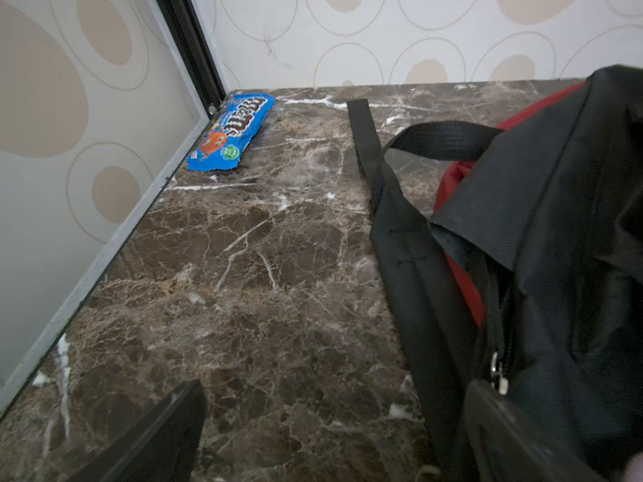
the black backpack located at column 597, row 250 less than 8 centimeters from the end effector fingertips
(Y/N)
N.

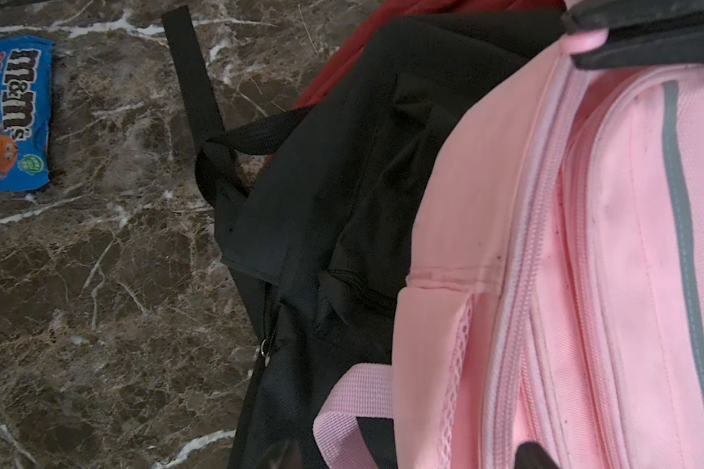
the blue candy packet located at column 18, row 112 less than 75 centimeters from the end effector fingertips
(Y/N)
Y.

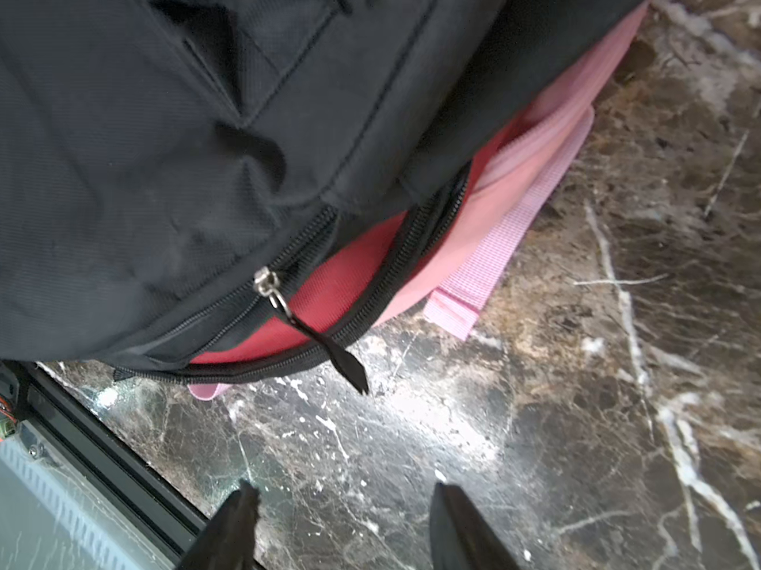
the silver zipper slider located at column 269, row 285 less than 13 centimeters from the end effector fingertips
(Y/N)
Y.

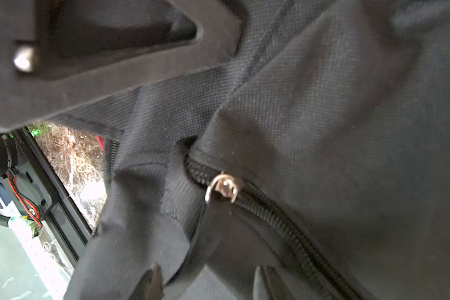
the zipper teeth located at column 302, row 244 less than 1.7 centimeters from the end effector fingertips
(Y/N)
N.

